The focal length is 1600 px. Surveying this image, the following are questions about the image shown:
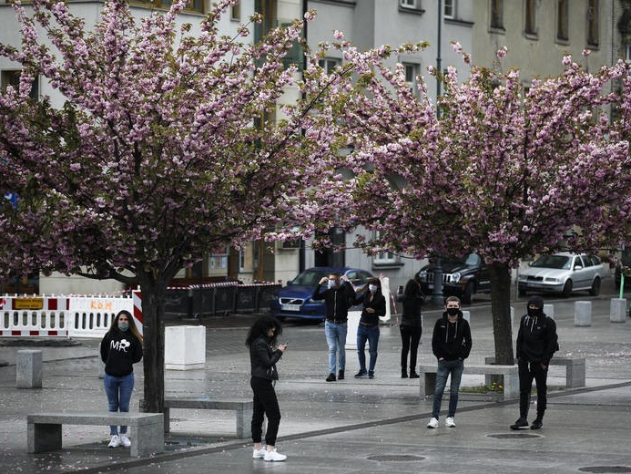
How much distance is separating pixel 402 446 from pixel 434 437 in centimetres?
87

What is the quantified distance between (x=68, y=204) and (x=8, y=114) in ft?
3.80

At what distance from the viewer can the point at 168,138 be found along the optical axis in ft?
55.3

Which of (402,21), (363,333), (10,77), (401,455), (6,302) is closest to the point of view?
(401,455)

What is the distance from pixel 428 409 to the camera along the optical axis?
2124 cm

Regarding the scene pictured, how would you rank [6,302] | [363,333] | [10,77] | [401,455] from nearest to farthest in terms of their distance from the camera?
[401,455]
[363,333]
[6,302]
[10,77]

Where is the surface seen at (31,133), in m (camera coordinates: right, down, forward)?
(-2.98, -1.08, 16.76)

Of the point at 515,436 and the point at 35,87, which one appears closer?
the point at 515,436

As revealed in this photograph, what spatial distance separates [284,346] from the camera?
16.2 meters

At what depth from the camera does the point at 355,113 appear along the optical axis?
2384 centimetres

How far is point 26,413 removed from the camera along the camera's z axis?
21224mm

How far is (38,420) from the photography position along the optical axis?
657 inches

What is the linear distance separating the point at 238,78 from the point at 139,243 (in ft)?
6.85

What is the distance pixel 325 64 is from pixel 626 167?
29.7 m

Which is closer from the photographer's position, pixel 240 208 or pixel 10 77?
pixel 240 208

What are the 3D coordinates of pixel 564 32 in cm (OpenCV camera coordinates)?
(1051, -861, 6722)

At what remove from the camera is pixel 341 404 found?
22169 mm

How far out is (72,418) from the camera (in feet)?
53.8

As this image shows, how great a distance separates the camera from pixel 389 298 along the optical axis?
1733 inches

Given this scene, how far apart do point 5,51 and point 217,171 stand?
8.82 ft

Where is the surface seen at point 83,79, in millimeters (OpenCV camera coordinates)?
(-2482, -1679, 17102)

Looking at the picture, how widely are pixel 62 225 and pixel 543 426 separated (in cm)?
631
